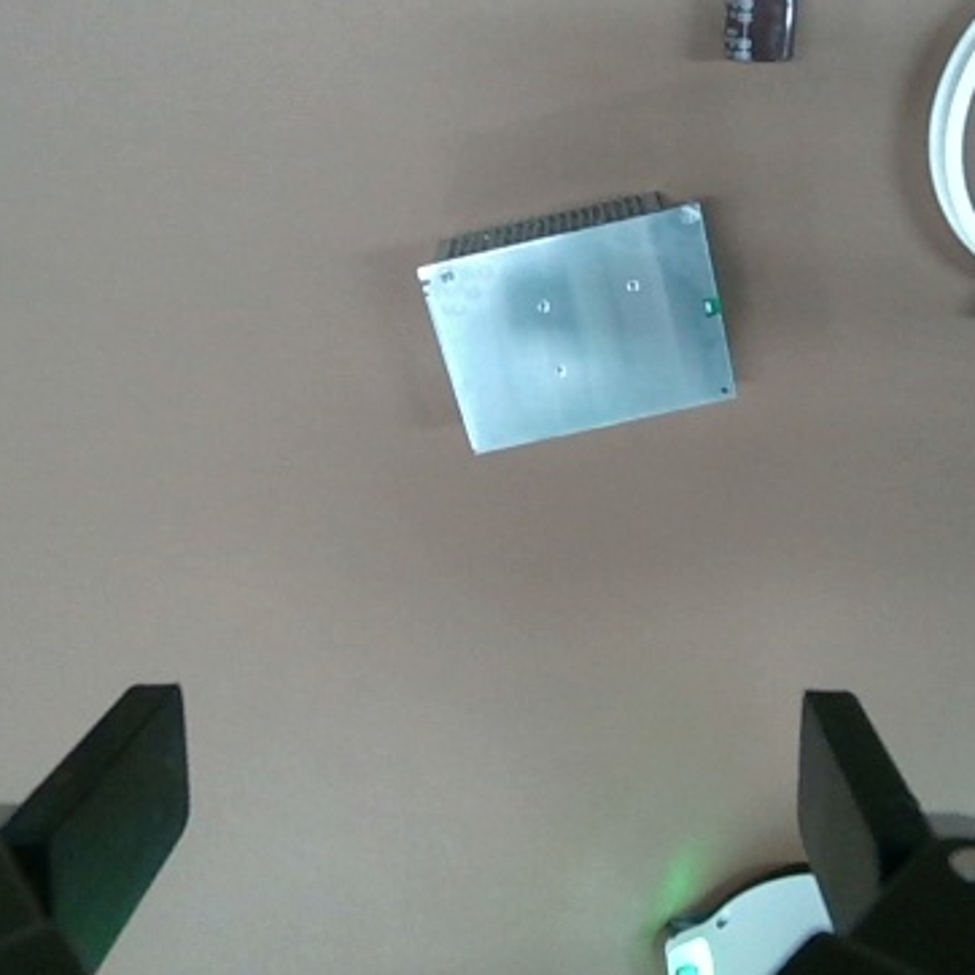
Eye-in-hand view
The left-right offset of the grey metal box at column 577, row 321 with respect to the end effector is 2 cm right.
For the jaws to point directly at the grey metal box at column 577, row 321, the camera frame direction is up.
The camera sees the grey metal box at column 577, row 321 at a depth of 48 cm.
